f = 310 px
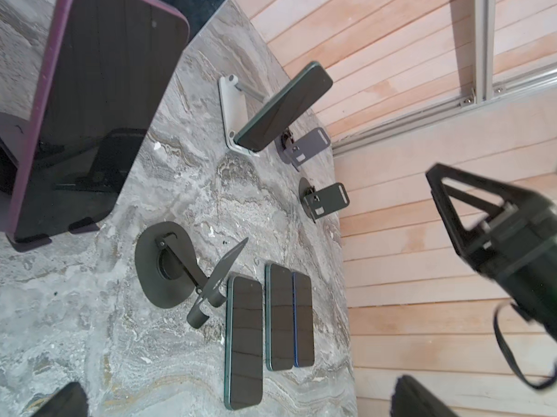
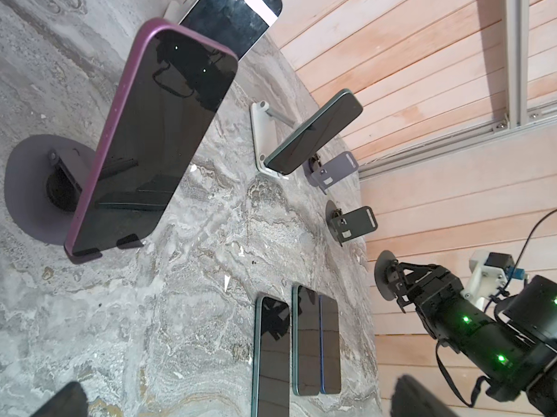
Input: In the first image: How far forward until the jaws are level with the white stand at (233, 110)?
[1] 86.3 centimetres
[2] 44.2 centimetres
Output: [2]
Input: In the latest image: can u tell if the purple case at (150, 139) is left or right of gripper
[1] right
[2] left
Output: [2]
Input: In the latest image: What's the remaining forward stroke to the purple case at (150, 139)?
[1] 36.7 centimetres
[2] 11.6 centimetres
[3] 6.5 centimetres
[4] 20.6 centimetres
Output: [2]
